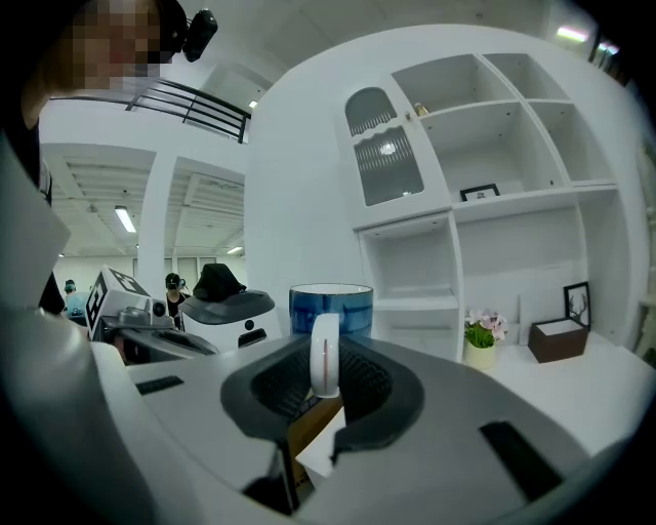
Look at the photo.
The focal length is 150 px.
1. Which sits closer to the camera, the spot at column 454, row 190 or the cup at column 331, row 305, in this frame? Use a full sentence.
In the comparison between the spot at column 454, row 190 and the cup at column 331, row 305, the closer to the camera is the cup at column 331, row 305.
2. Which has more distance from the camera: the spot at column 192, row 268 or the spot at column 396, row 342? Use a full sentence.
Out of the spot at column 396, row 342 and the spot at column 192, row 268, the one further from the camera is the spot at column 192, row 268.
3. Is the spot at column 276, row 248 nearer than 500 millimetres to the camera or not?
No
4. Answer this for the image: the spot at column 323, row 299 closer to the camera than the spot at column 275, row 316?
Yes
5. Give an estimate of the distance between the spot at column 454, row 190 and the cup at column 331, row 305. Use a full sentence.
The direct distance between the spot at column 454, row 190 and the cup at column 331, row 305 works out to 701 millimetres.
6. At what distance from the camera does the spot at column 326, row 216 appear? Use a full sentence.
As far as I can tell, the spot at column 326, row 216 is 875 millimetres from the camera.
